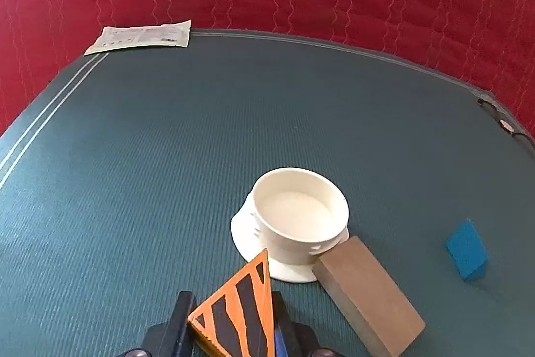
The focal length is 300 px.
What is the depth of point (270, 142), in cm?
21.6
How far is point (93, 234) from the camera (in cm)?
15.4
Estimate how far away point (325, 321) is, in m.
0.131
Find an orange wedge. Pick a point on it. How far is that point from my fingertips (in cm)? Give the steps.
Where the fingertips would meet: pixel (233, 301), depth ~ 13.1 cm
Orange wedge: pixel (241, 333), depth ~ 9.6 cm
Forward = object depth - fingertip depth = 9.6 - 13.1 = -3.5 cm
Right of the fingertips ~ 0.3 cm
Down from the fingertips ~ 0.2 cm
Straight-line distance = sqrt(forward**2 + right**2 + down**2) = sqrt((-3.5)**2 + 0.3**2 + 0.2**2) = 3.5 cm
